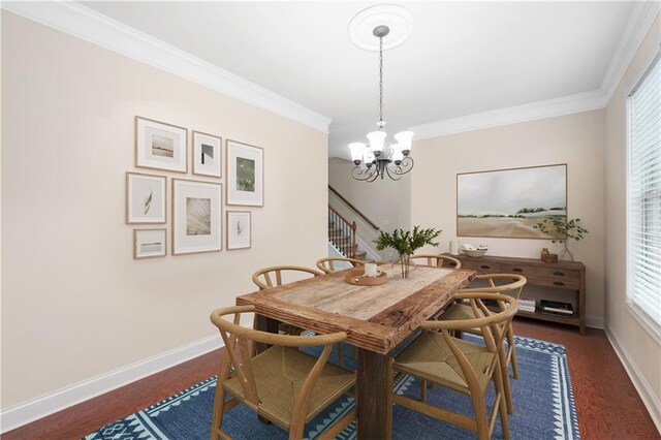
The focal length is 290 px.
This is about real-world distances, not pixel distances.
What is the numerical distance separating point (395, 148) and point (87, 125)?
90.3 inches

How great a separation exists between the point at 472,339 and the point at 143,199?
10.6ft

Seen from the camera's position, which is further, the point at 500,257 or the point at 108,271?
the point at 500,257

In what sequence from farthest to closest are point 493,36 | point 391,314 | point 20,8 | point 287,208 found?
point 287,208
point 493,36
point 20,8
point 391,314

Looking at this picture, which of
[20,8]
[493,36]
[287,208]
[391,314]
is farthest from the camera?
[287,208]

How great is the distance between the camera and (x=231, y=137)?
9.73 feet

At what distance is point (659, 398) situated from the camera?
1.78 m

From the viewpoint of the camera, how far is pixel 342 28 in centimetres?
218

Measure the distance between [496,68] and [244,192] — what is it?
8.90 feet

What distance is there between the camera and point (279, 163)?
3.49m

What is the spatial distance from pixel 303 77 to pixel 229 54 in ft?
2.36

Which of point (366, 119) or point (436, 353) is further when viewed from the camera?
point (366, 119)

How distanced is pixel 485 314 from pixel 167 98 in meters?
2.91

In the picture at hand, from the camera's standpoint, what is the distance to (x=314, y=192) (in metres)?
4.01

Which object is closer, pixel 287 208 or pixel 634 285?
pixel 634 285

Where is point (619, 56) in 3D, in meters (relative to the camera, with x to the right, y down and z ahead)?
(2.41, -1.37, 2.46)

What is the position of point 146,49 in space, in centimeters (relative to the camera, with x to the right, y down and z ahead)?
(-145, -134, 231)

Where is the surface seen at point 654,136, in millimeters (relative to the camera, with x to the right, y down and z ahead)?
(2222, -571, 2018)

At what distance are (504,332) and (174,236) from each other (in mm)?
2460

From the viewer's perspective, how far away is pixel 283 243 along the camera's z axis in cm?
356

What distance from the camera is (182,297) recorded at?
102 inches

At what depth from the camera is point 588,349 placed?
273 centimetres

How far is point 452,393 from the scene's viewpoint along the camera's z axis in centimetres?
206
